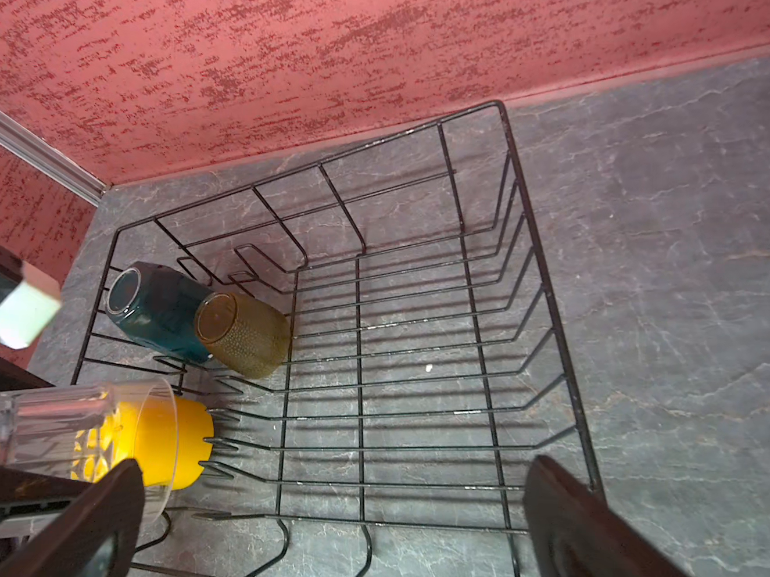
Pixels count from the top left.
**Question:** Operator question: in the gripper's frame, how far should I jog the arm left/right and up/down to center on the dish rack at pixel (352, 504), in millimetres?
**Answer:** The gripper should go 20 mm to the right and 247 mm down.

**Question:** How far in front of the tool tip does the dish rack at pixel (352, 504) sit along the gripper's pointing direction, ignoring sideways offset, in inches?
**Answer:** Approximately 6.2 in.

